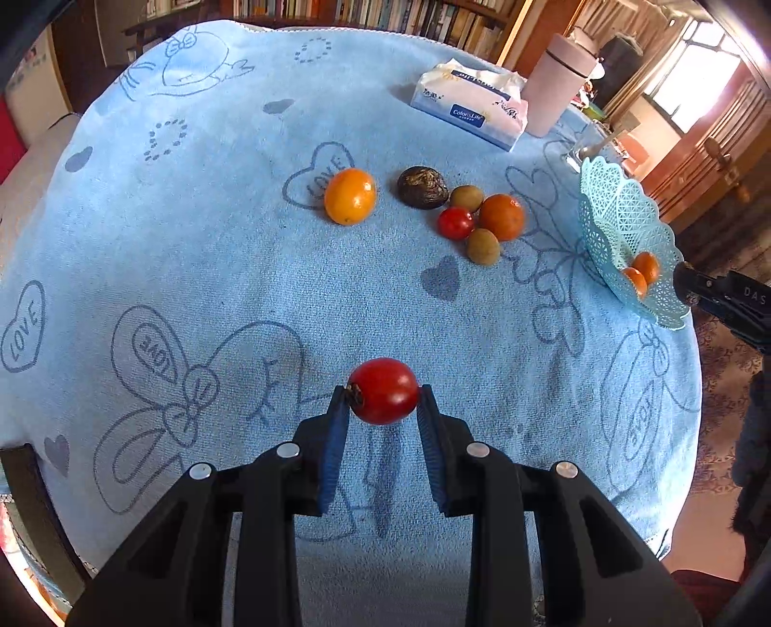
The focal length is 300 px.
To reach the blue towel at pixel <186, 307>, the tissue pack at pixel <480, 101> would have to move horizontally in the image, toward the left.
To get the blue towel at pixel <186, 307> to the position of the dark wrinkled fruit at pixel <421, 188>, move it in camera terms 6.3 in to the right, 3.7 in up and 1.7 in forward.
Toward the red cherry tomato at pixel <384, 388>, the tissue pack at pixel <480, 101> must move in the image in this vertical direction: down.
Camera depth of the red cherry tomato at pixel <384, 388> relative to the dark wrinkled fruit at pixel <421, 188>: closer.
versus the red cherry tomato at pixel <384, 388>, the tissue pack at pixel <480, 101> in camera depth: farther
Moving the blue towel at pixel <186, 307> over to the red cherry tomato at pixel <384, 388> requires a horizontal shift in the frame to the right.
